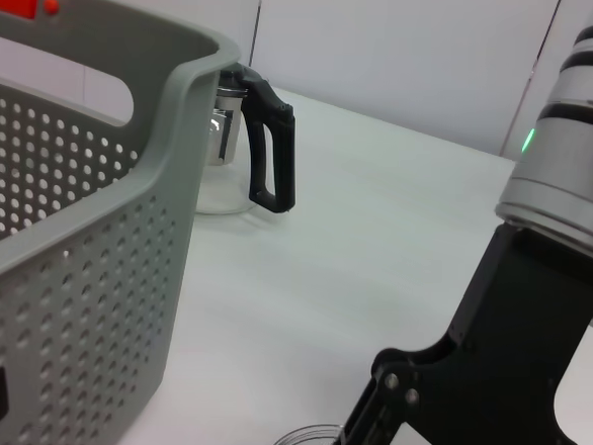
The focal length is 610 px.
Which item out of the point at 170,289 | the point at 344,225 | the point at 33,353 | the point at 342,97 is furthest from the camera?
the point at 342,97

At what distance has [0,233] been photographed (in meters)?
0.391

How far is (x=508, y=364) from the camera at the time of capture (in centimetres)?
22.2

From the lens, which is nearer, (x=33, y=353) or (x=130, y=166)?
(x=33, y=353)

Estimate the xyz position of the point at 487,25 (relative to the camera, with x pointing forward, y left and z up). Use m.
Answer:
(0.788, -0.242, 0.250)

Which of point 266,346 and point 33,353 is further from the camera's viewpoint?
point 266,346

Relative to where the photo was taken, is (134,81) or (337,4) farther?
(337,4)

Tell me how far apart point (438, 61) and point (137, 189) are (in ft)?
2.249

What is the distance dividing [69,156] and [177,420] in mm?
158

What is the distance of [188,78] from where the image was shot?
22.5 cm

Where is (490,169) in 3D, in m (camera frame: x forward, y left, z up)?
(0.780, -0.244, 0.067)

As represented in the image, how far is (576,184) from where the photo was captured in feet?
0.698

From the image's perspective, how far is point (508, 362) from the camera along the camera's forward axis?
22.2 cm

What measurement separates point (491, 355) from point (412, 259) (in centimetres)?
31.6

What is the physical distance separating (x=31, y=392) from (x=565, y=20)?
756 millimetres

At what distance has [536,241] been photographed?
218 mm

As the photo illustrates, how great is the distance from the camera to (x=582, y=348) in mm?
469

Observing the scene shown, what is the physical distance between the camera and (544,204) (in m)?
0.215

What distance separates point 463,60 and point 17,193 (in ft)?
2.031

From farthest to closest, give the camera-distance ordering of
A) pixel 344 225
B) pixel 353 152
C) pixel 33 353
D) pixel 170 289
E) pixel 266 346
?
1. pixel 353 152
2. pixel 344 225
3. pixel 266 346
4. pixel 170 289
5. pixel 33 353

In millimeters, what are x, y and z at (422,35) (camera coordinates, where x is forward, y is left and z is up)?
(817, -166, 247)

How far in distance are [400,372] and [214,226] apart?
1.019 feet

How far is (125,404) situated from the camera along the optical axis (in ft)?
0.956
